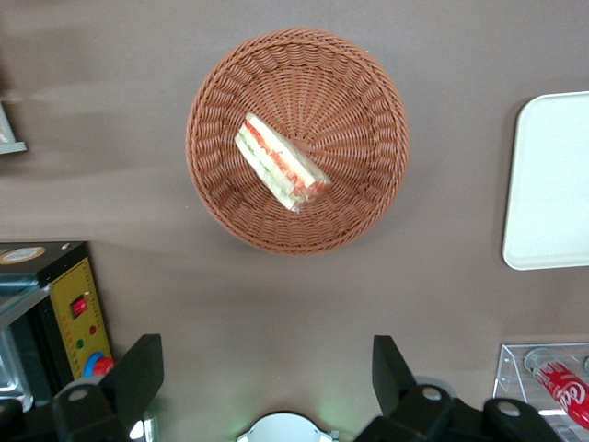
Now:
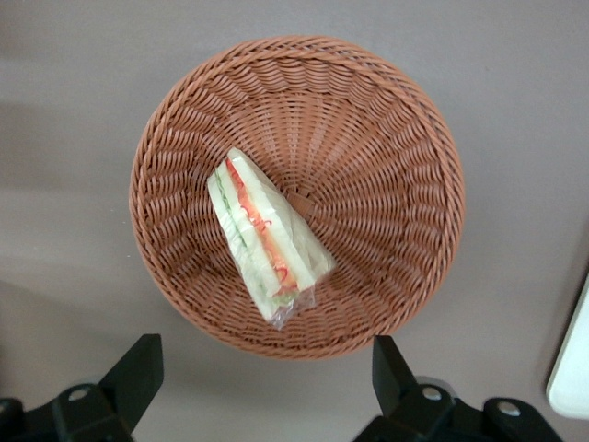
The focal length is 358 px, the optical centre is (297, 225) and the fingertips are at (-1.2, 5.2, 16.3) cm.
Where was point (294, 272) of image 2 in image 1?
[301, 177]
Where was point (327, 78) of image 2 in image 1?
[301, 55]
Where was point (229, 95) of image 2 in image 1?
[240, 78]
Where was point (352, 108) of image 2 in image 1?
[323, 71]
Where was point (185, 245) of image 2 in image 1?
[226, 188]
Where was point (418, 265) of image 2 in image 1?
[386, 171]
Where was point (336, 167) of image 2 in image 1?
[319, 113]
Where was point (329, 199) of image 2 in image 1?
[319, 137]
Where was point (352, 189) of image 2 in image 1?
[333, 127]
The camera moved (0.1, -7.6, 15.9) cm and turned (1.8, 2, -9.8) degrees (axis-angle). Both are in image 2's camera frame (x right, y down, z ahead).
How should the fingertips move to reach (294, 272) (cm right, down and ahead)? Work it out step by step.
In image 1: (301, 177)
Lens distortion: small
Corrected for the turn = (301, 177) rotated by (-1.8, -2, 9.8) degrees = (296, 189)
Shift in y = 189 - 272 = -83 px
Pixels from centre = 189 - 225 = -36 px
Depth = (focal length · move down - pixels from centre · move ahead) / shift = (358 · (-7.6) - (-36) · 15.9) / (-83) = (-2720.8 - (-572.4)) / (-83) = -2148.4 / (-83) = 25.9 cm
Right of the camera = (x - centre x) · depth / focal length = (294 - 297) · 25.9 / 358 = -0.2 cm
Down from the camera = (y - centre y) · depth / focal length = (272 - 225) · 25.9 / 358 = 3.4 cm
From the fingertips = (right, down, depth) - fingertips = (-0.2, 3.4, 25.9) - (-1.2, 5.2, 16.3) = (1.0, -1.8, 9.6) cm
If I closed now, would that point be between the fingertips? no
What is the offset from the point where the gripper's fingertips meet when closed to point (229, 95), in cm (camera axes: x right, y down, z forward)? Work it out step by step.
In image 1: (240, 78)
Lens distortion: small
Corrected for the turn = (240, 78) rotated by (-1.8, -2, 9.8) degrees = (253, 82)
Shift in x = 253 - 229 = 24 px
Pixels from centre = 253 - 297 = -44 px
Depth = (focal length · move right - pixels from centre · move ahead) / shift = (358 · 0.1 - (-44) · 15.9) / 24 = (35.8 - (-699.6)) / 24 = 735.4 / 24 = 30.6 cm
Right of the camera ≈ -5.8 cm
Down from the camera ≈ -11.3 cm
From the fingertips = (right, down, depth) - fingertips = (-5.8, -11.3, 30.6) - (-1.2, 5.2, 16.3) = (-4.6, -16.5, 14.3) cm
If I closed now, would that point be between the fingertips? no
